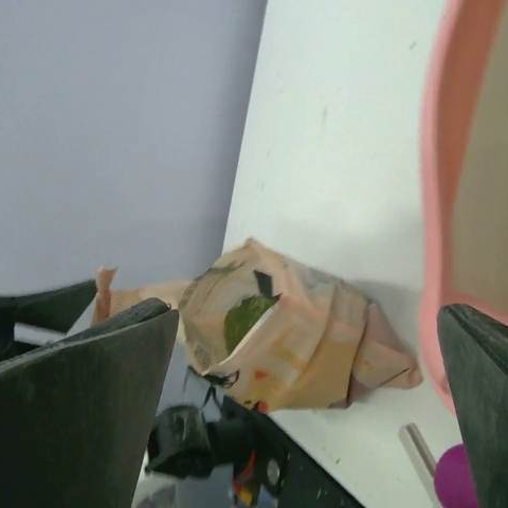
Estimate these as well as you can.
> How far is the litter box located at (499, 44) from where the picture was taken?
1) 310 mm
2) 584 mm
1)
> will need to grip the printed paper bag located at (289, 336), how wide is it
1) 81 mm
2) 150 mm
2)
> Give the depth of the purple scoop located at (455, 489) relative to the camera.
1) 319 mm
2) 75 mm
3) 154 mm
1)
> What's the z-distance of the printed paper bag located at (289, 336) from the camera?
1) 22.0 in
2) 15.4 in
2)
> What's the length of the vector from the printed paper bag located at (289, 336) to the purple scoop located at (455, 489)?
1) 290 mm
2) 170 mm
2)
